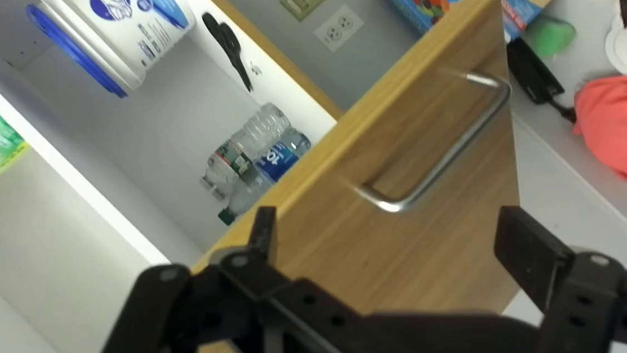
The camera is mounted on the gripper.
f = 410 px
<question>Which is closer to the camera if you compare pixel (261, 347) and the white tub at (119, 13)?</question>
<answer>pixel (261, 347)</answer>
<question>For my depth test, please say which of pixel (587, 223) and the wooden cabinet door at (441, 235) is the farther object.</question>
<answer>pixel (587, 223)</answer>
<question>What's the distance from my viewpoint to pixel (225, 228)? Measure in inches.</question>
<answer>32.9 in</answer>
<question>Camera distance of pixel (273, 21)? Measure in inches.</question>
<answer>37.1 in</answer>
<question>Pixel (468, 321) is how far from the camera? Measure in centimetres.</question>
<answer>9.5 cm</answer>
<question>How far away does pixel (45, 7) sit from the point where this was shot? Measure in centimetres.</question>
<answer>59.5 cm</answer>
